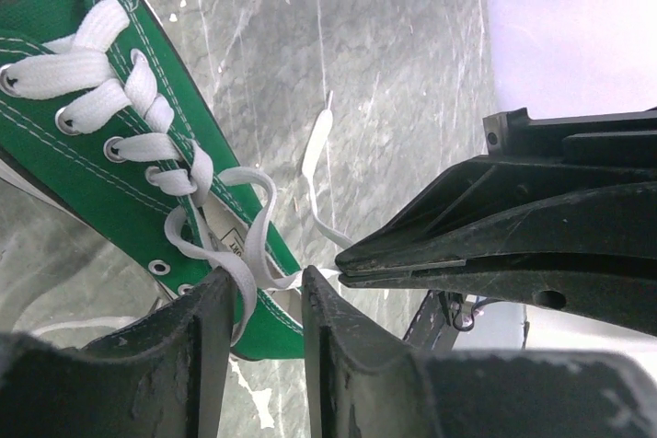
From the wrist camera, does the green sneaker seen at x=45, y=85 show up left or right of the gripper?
left
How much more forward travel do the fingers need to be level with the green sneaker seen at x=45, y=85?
around 2.3 cm
